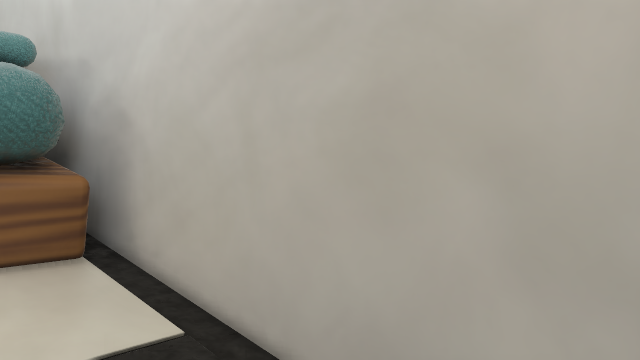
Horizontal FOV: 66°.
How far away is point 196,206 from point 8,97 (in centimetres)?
46.4

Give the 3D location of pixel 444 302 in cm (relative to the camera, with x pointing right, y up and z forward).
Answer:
(17.4, -17.2, 68.7)

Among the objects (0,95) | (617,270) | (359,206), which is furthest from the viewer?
(0,95)

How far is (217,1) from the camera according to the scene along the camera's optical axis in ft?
3.366

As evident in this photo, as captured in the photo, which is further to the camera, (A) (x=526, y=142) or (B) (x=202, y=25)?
(B) (x=202, y=25)

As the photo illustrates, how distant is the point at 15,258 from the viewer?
3.590ft

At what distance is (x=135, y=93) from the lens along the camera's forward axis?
1256 mm

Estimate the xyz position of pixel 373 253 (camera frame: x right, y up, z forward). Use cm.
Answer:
(8.4, -11.5, 76.7)

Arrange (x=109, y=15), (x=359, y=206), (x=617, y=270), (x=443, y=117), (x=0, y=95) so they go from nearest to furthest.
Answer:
(x=617, y=270) → (x=443, y=117) → (x=359, y=206) → (x=0, y=95) → (x=109, y=15)

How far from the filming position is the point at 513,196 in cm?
62.2

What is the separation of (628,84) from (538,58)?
104 mm

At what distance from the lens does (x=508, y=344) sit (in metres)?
0.628

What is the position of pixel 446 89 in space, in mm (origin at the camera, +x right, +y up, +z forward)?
(176, 126, 682)

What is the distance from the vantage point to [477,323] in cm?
65.5

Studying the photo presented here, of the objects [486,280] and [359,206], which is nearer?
[486,280]

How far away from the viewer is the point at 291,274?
88.7cm

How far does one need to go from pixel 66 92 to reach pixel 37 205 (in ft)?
1.886

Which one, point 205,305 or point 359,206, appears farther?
point 205,305

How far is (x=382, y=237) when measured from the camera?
75.5 cm

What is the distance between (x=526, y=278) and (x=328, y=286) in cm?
33.1

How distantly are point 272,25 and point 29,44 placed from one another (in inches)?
32.49

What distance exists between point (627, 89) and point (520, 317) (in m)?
0.296

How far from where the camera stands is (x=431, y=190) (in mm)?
699
